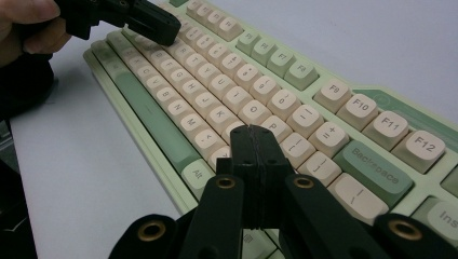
- the green space bar width, estimated (centimetres): 2
- deeper of the keyboard and the green space bar: keyboard
